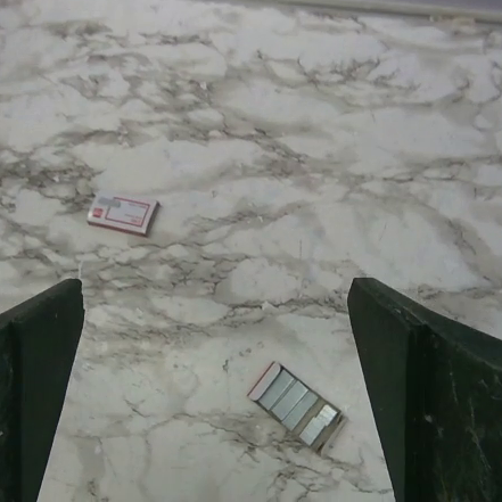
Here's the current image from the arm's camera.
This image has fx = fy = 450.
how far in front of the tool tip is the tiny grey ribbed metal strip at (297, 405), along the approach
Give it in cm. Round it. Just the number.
5
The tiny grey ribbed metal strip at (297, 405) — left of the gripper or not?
nope
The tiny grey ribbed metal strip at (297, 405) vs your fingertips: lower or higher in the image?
lower
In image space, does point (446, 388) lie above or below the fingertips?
below
